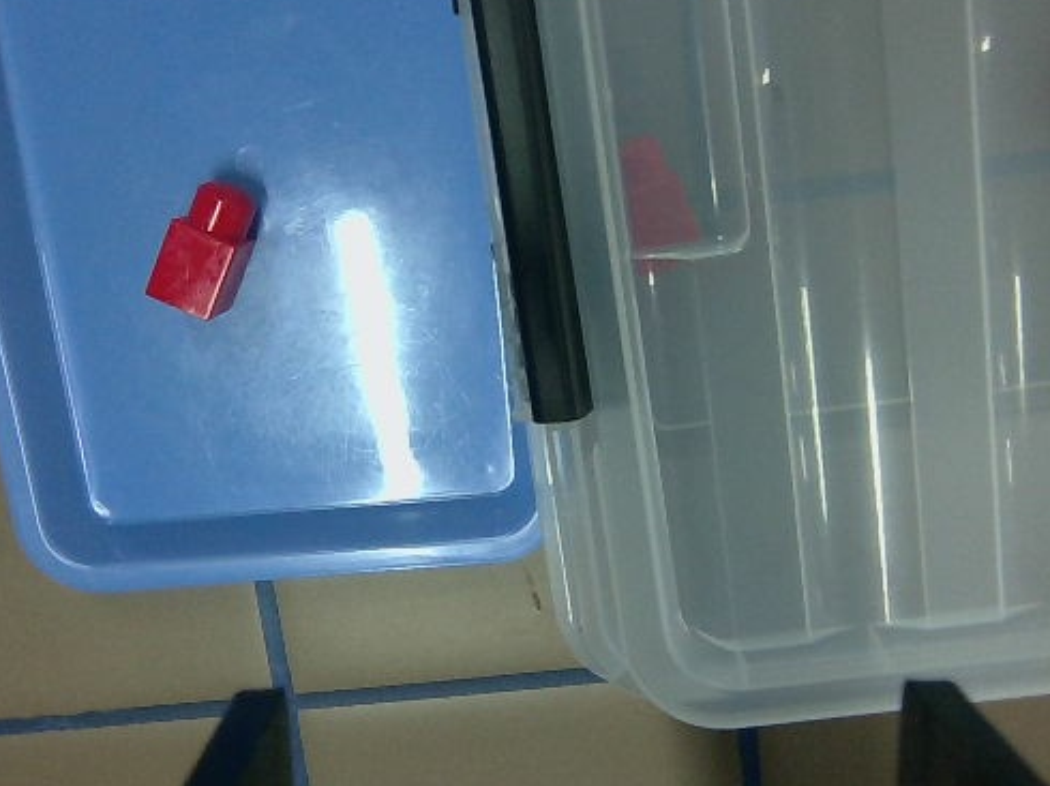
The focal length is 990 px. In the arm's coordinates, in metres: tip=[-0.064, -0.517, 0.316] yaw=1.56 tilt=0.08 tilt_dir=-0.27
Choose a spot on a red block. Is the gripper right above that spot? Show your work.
Red block: pixel (208, 247)
Going straight down, the gripper lands at: (564, 451)
Gap right in the picture ≈ -0.151 m
Gap up in the picture ≈ 0.052 m
Picture right, in the arm's axes = (cos(yaw), sin(yaw)) = (cos(1.56), sin(1.56)) = (0.011, 1.000)
Picture up, in the arm's axes = (-sin(yaw), cos(yaw)) = (-1.000, 0.011)
Move = gap right × picture right + gap up × picture up = -0.151 × (0.011, 1.000) + 0.052 × (-1.000, 0.011) = (-0.054, -0.150) m
New position = tip + move = (-0.064, -0.517) + (-0.054, -0.150) = (-0.118, -0.667) m
Distance to move = √((-0.054)² + (-0.150)²) = 0.159 m
Lined up (within 0.02 m)? 0.159 ≥ 0.02, so no
